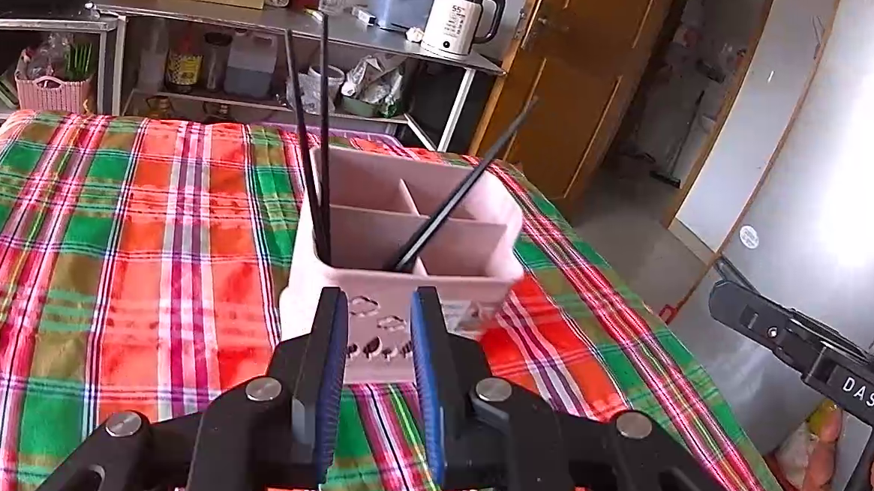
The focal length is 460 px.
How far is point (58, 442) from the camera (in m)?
0.193
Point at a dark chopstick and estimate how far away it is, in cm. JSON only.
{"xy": [415, 244], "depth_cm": 30.6}
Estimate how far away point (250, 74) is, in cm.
145.4
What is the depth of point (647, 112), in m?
3.240
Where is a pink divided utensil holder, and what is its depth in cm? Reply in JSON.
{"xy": [382, 196], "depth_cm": 35.0}
